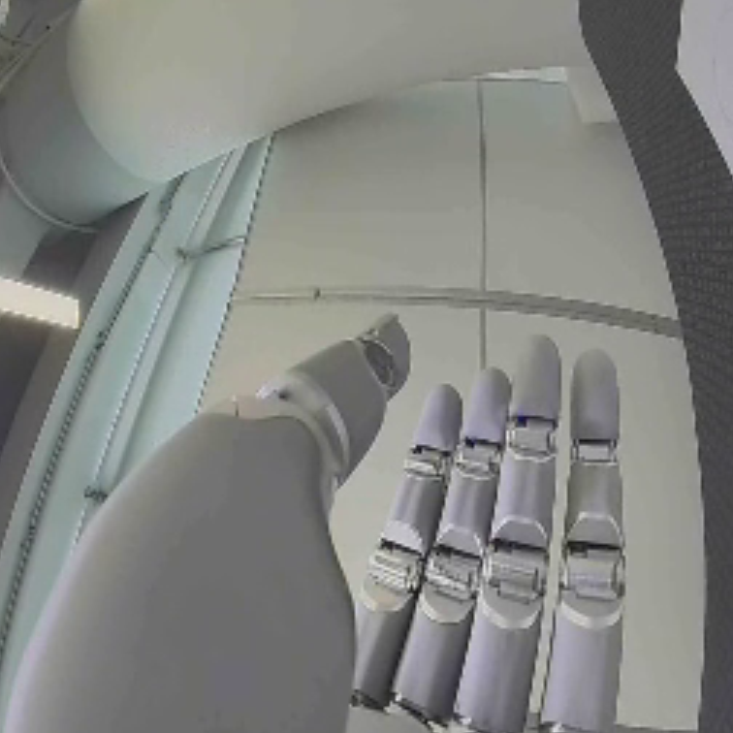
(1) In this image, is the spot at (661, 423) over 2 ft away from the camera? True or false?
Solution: true
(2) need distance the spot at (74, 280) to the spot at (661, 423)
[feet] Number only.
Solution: 8.1
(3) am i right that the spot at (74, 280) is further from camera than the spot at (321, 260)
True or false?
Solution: true
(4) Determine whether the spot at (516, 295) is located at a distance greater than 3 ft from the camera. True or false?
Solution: true
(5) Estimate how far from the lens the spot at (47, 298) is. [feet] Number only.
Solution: 3.6
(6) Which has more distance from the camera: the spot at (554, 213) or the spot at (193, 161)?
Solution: spot at (193, 161)
